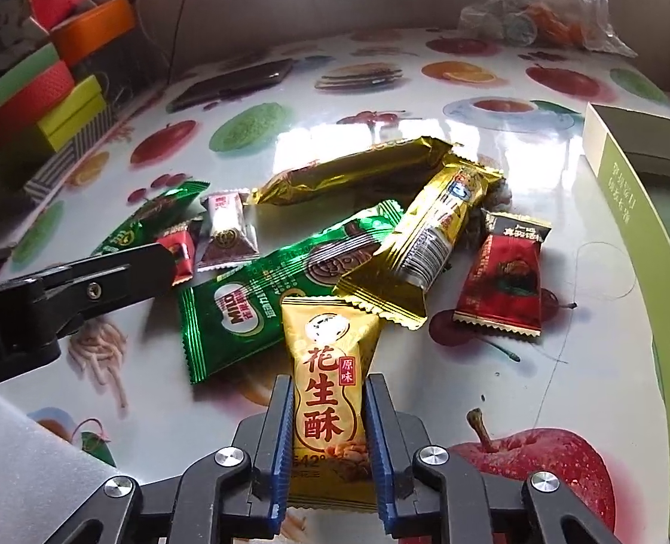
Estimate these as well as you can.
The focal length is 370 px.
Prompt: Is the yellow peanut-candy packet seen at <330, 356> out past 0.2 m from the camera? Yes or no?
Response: No.

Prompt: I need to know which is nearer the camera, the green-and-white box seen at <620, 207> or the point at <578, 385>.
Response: point at <578, 385>

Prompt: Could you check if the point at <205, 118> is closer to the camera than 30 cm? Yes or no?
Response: No.

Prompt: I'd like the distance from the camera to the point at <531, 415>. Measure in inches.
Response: 4.7

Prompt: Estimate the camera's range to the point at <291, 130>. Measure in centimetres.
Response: 29.7

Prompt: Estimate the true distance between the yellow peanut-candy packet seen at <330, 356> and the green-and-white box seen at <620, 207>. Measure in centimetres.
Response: 17.7

